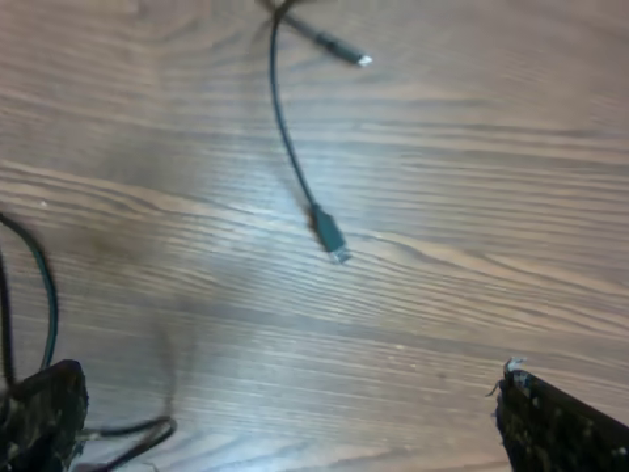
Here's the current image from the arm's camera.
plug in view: yep
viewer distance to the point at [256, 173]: 30.2 centimeters
